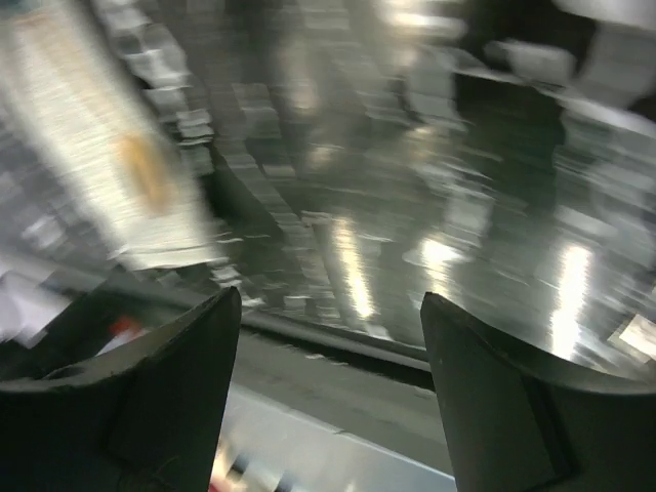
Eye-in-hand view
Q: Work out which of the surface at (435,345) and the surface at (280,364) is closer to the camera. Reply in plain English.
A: It's the surface at (435,345).
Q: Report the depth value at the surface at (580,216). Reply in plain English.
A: I'd estimate 13.5 centimeters.
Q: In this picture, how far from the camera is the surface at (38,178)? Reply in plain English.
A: 34.0 centimeters, roughly.
